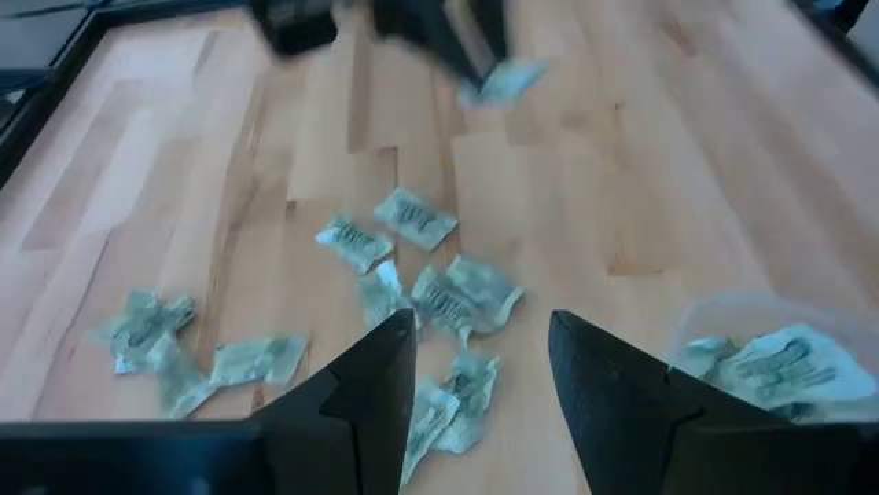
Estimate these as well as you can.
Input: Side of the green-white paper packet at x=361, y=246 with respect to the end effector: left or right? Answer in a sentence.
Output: The lateral correction needed for the green-white paper packet at x=361, y=246 is to the left.
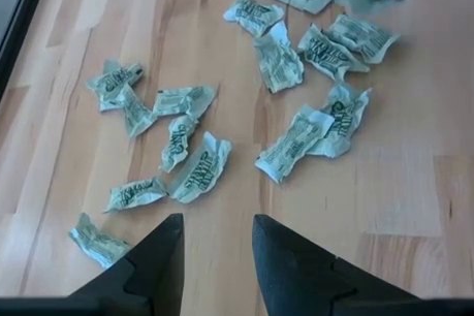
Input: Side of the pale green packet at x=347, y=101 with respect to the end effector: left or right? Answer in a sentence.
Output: The lateral correction needed for the pale green packet at x=347, y=101 is to the right.
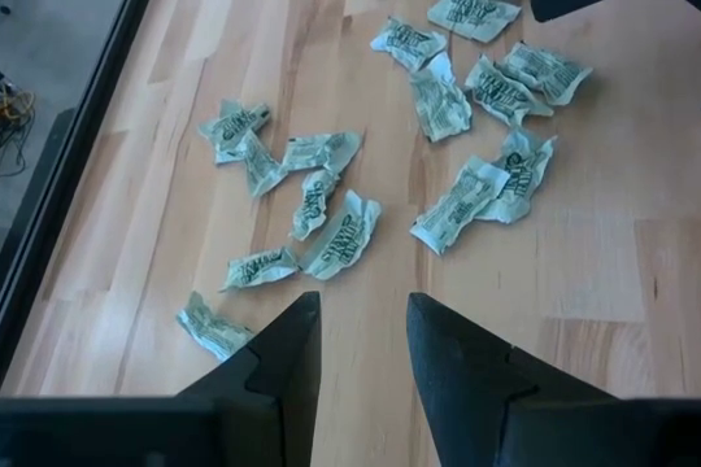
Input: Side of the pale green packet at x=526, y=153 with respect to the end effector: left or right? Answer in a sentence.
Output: The lateral correction needed for the pale green packet at x=526, y=153 is to the right.
